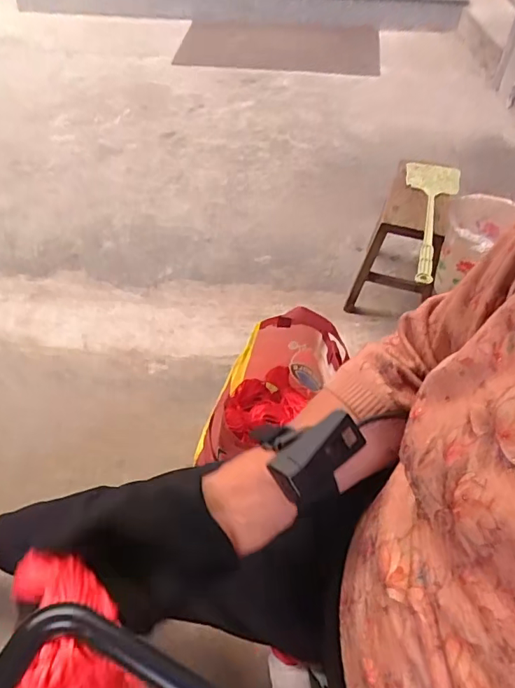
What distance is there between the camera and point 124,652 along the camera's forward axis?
26.2 cm

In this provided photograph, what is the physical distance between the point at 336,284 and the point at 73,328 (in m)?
0.695

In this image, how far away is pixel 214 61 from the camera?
2.279 meters

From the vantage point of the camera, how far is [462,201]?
116.4 centimetres

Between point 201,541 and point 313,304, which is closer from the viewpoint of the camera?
point 201,541

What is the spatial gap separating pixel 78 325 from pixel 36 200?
0.677m

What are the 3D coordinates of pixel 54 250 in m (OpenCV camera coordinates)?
(-0.604, -0.279, 1.468)

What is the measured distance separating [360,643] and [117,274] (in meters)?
1.256

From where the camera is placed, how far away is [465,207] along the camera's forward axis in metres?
1.190

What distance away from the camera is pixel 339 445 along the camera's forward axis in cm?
34.5

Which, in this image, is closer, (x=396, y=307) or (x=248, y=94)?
(x=396, y=307)

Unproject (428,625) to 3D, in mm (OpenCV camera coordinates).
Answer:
(89, 146, 255)

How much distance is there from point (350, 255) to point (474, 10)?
1570mm

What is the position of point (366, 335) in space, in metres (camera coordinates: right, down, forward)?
(0.271, -0.020, 1.226)

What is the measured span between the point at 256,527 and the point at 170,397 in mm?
764

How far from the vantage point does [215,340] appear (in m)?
1.232

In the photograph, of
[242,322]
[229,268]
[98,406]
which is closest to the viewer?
[98,406]

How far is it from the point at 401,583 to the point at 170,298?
3.712 ft

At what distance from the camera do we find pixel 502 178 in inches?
70.13

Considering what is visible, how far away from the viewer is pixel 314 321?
0.821 metres

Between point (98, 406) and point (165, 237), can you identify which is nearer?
point (98, 406)

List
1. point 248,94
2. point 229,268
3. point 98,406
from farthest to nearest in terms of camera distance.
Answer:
point 248,94 > point 229,268 > point 98,406

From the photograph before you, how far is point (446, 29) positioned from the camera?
2.105 m
